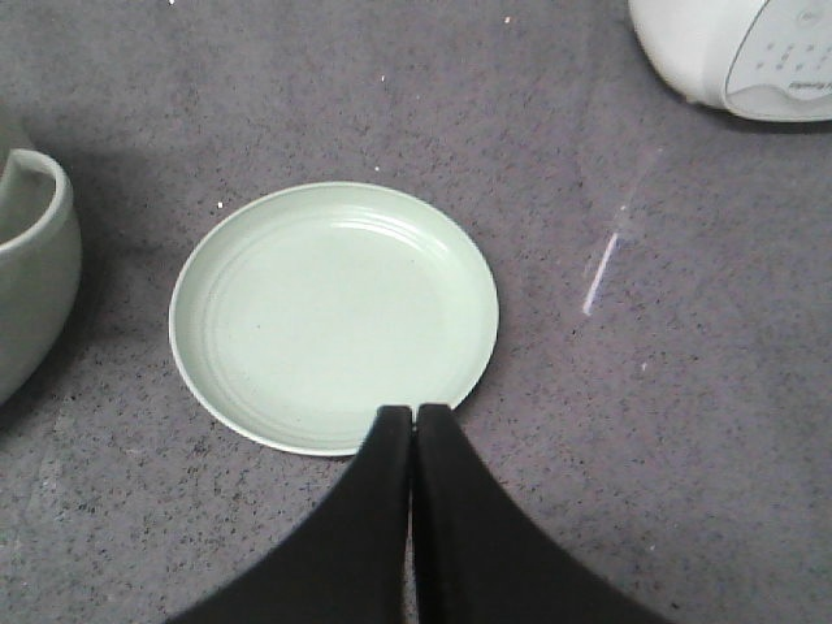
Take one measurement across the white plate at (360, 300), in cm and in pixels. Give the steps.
Real span ≈ 19.5 cm
Edge pixels: (186, 380), (476, 248)
Span in the image = √((476 - 186)² + (380 - 248)²) = 319 px
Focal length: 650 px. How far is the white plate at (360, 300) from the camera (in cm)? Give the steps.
Depth = focal length × real span / span in the image = 650 × 19.5 / 319 = 39.7 cm
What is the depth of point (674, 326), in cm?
43.5
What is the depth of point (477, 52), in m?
0.60
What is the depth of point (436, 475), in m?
0.09
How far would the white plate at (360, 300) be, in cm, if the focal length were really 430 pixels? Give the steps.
Depth = focal length × real span / span in the image = 430 × 19.5 / 319 = 26.3 cm
